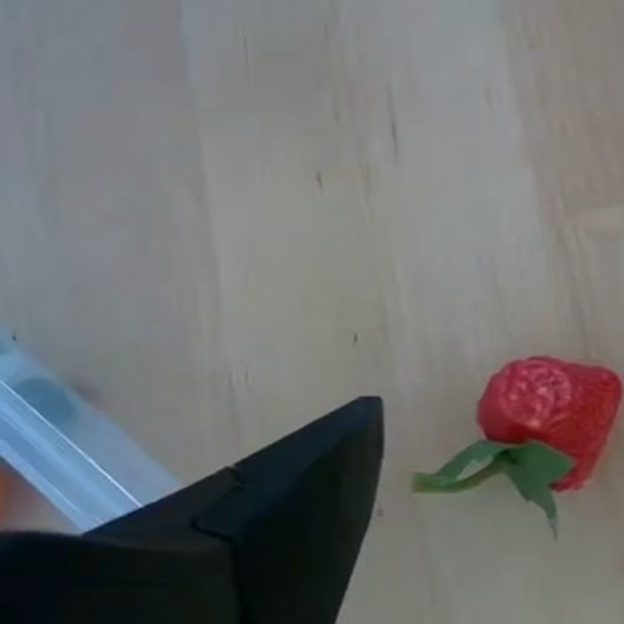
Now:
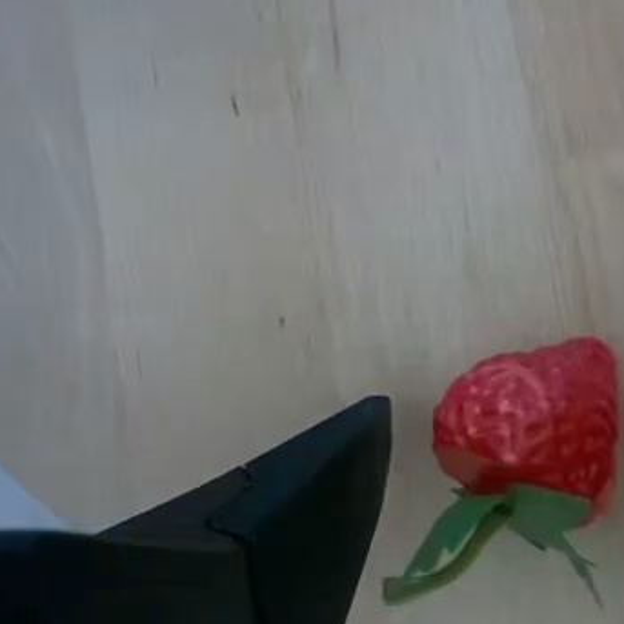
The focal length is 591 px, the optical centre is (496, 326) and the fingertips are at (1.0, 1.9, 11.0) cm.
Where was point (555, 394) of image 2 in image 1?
[577, 392]
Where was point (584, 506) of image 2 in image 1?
[571, 462]
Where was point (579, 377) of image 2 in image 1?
[595, 385]
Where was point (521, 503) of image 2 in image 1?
[529, 456]
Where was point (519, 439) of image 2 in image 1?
[545, 414]
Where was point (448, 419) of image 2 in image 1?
[498, 389]
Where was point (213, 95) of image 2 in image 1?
[302, 170]
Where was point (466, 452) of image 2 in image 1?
[504, 412]
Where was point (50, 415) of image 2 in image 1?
[179, 411]
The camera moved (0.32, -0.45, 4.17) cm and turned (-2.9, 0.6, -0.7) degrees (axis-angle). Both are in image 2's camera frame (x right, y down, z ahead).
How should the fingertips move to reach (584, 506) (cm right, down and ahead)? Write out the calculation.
In image 1: (571, 462)
Lens distortion: small
Corrected for the turn = (571, 462) rotated by (2.9, -0.6, 0.7) degrees = (563, 432)
Parallax in y = 432 - 506 = -74 px
Pixels from centre = 432 - 326 = 106 px
Depth = (focal length * move down - pixels from centre * move ahead) / parallax = (591 * (-0.45) - 106 * 4.17) / (-74) = (-265.95 - 442.02) / (-74) = -707.97 / (-74) = 9.6 cm
Right of the camera = (x - centre x) * depth / focal length = (584 - 496) * 9.6 / 591 = 1.4 cm
Down from the camera = (y - centre y) * depth / focal length = (506 - 326) * 9.6 / 591 = 2.9 cm
From the fingertips = (right, down, depth) - fingertips = (1.4, 2.9, 9.6) - (1.0, 1.9, 11.0) = (0.4, 1.0, -1.4) cm
Is that point where the fingertips would close? yes
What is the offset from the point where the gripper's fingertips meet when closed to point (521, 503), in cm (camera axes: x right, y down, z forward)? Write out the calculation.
In image 1: (529, 456)
Lens distortion: small
Corrected for the turn = (529, 456) rotated by (2.9, -0.6, 0.7) degrees = (521, 425)
Parallax in y = 425 - 503 = -78 px
Pixels from centre = 425 - 326 = 99 px
Depth = (focal length * move down - pixels from centre * move ahead) / parallax = (591 * (-0.45) - 99 * 4.17) / (-78) = (-265.95 - 412.83) / (-78) = -678.78 / (-78) = 8.7 cm
Right of the camera = (x - centre x) * depth / focal length = (521 - 496) * 8.7 / 591 = 0.4 cm
Down from the camera = (y - centre y) * depth / focal length = (503 - 326) * 8.7 / 591 = 2.6 cm
From the fingertips = (right, down, depth) - fingertips = (0.4, 2.6, 8.7) - (1.0, 1.9, 11.0) = (-0.6, 0.7, -2.3) cm
Is that point where the fingertips would close? yes
